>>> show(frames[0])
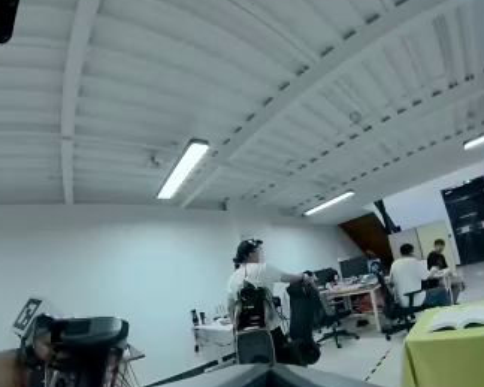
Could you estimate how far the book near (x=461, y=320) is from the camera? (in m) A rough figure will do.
0.7
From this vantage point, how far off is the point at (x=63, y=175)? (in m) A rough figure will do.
2.5
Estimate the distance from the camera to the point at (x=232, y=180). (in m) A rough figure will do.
4.0
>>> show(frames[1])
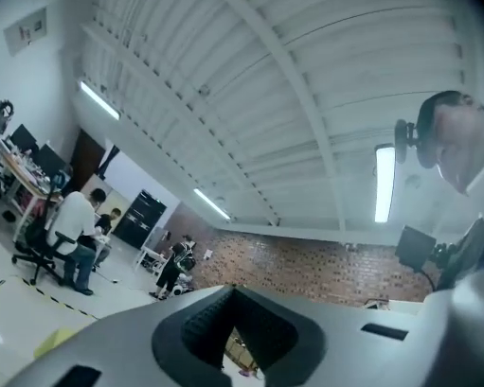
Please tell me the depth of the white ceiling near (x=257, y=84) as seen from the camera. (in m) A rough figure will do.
1.5
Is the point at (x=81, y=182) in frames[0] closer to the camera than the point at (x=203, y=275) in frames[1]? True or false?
true
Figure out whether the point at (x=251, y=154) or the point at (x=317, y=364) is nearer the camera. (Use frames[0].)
point at (x=317, y=364)
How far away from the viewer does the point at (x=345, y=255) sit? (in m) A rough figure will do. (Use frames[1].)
2.1
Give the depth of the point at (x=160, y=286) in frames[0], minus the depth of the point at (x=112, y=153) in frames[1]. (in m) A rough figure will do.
-1.4
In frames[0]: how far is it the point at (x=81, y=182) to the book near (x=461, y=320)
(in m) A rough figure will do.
4.2
